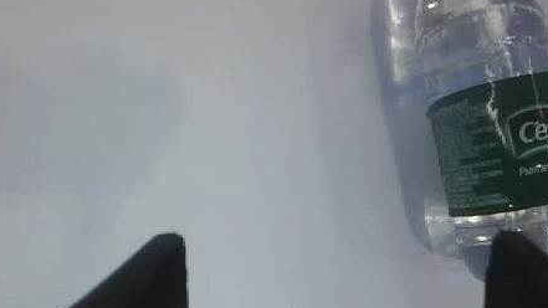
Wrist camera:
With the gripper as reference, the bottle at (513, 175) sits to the right.
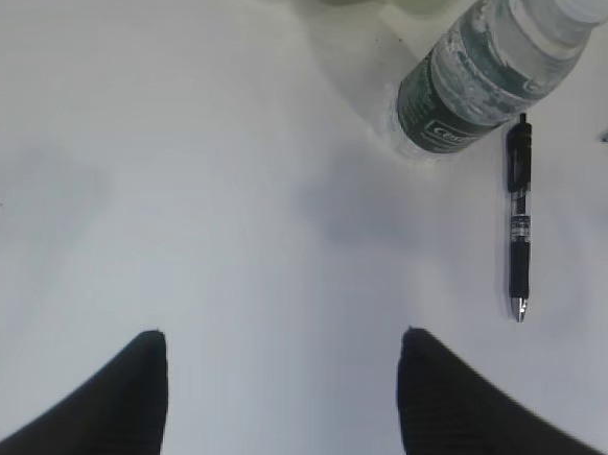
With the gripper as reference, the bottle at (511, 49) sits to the right.
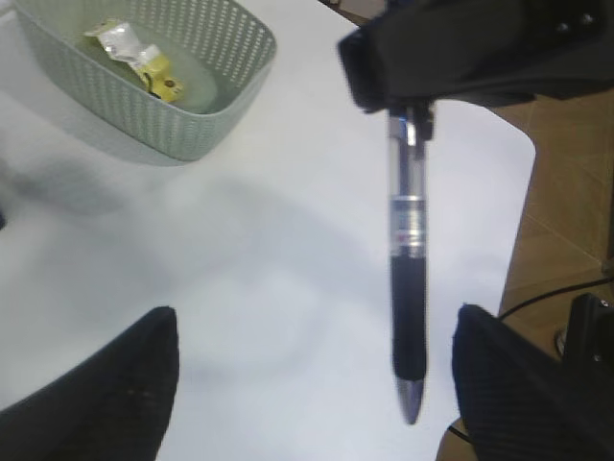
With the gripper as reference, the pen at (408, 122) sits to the right.
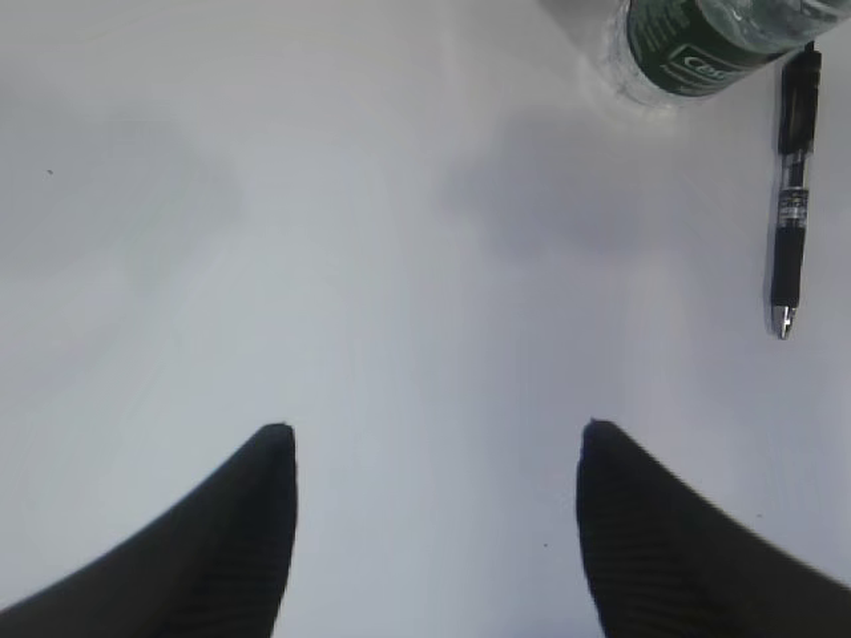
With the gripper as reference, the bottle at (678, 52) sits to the right.
